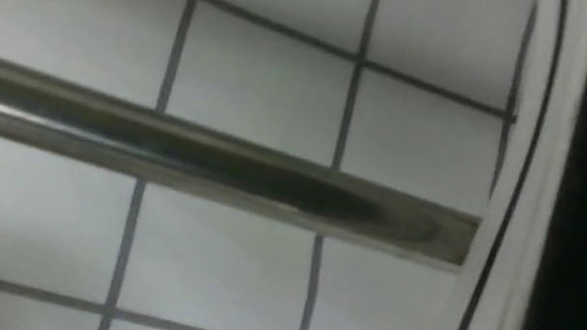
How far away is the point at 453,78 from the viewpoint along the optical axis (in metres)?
0.248

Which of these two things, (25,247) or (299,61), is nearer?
(25,247)

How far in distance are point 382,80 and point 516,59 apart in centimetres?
4.4

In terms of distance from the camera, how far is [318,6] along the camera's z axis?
23.1 cm

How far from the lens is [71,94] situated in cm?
13.1

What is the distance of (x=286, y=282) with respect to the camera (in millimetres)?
219

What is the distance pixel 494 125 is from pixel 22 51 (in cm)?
13.1

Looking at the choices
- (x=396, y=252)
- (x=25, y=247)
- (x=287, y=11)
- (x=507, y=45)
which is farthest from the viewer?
(x=507, y=45)

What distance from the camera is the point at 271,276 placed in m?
0.218

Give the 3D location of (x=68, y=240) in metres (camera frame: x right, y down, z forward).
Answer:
(-0.052, 0.017, 0.197)

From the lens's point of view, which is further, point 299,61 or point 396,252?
point 299,61

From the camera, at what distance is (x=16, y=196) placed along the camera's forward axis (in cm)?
19.3

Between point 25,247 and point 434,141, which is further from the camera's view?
point 434,141

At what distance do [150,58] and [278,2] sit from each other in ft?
0.125

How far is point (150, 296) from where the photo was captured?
0.669 ft

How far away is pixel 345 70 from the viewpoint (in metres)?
0.234

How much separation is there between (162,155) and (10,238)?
74 mm

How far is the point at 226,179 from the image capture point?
0.137m

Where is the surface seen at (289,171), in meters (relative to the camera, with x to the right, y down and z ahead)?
(-0.001, 0.001, 0.143)

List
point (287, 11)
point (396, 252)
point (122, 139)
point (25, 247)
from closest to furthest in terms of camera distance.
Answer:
1. point (122, 139)
2. point (396, 252)
3. point (25, 247)
4. point (287, 11)

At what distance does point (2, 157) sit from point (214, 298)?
60mm

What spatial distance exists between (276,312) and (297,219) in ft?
0.257

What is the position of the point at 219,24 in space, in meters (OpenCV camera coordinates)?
(-0.019, -0.035, 0.220)
